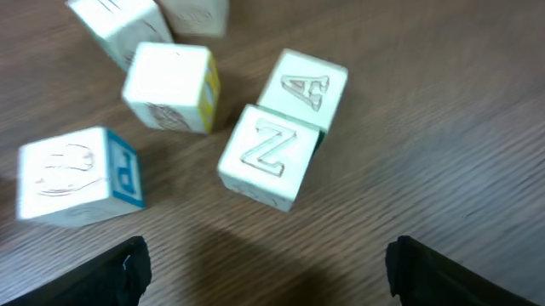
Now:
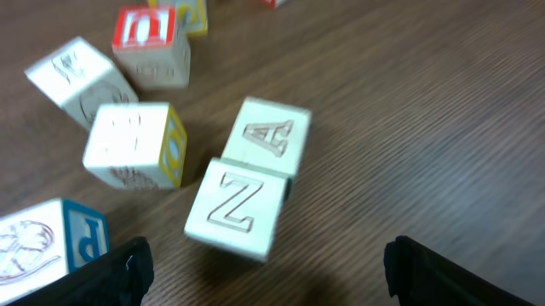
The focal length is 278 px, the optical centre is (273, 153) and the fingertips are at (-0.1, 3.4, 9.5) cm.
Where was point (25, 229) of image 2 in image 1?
[73, 151]
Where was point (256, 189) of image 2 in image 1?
[289, 137]
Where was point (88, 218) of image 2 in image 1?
[124, 151]
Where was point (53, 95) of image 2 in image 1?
[96, 27]
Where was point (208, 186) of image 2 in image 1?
[243, 129]
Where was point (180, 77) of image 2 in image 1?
[217, 26]
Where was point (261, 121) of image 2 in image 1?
[298, 74]
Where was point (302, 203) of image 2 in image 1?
[327, 162]
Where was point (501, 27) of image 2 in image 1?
out of view
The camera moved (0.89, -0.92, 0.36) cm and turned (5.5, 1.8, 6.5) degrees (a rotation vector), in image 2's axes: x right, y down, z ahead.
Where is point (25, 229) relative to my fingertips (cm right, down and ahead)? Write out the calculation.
In image 1: (73, 151)
Lens distortion: small
With the camera's turn undone = (73, 151) rotated by (-5.5, -1.8, -6.5) degrees = (60, 202)
Parallax in x = 60 - 25 = 35 px
Pixels from centre = 60 - 273 = -213 px
Depth = (focal length * move right - pixels from centre * move ahead) / parallax = (278 * 0.89 - (-213) * 0.36) / 35 = (247.42 - (-76.68)) / 35 = 324.1 / 35 = 9.3 cm
Right of the camera ~ -8.4 cm
Down from the camera ~ 2.6 cm
Offset = (right, down, depth) - fingertips = (-8.4, 2.6, 9.3) - (-0.1, 3.4, 9.5) = (-8.3, -0.8, -0.2) cm
Would closing now pinch that exact spot? no
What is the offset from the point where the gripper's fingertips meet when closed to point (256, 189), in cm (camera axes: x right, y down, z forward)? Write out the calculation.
In image 1: (289, 137)
Lens distortion: small
With the camera's turn undone = (289, 137) rotated by (-5.5, -1.8, -6.5) degrees = (280, 162)
Parallax in y = 162 - 189 = -27 px
Pixels from centre = 162 - 153 = 9 px
Depth = (focal length * move down - pixels from centre * move ahead) / parallax = (278 * (-0.92) - 9 * 0.36) / (-27) = (-255.76 - 3.24) / (-27) = -259 / (-27) = 9.6 cm
Right of the camera = (x - centre x) * depth / focal length = (256 - 273) * 9.6 / 278 = -0.6 cm
Down from the camera = (y - centre y) * depth / focal length = (189 - 153) * 9.6 / 278 = 1.2 cm
Offset = (right, down, depth) - fingertips = (-0.6, 1.2, 9.6) - (-0.1, 3.4, 9.5) = (-0.5, -2.2, 0.1) cm
Would closing now pinch that exact spot? no
